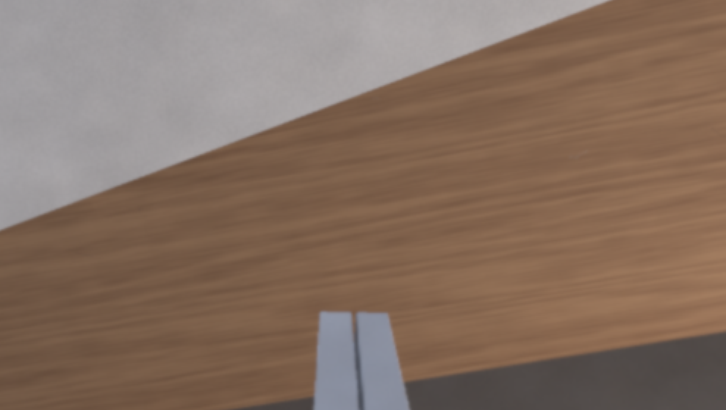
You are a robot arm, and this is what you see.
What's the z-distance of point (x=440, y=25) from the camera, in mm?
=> Close to 183 millimeters.
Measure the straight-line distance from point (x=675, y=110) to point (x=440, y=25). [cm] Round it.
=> ~7 centimeters
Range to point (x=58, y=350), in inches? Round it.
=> Maybe 9 inches.
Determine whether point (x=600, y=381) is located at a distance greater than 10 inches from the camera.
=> yes
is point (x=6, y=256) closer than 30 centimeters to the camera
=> yes
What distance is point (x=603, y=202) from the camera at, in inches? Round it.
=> It's about 9 inches away.
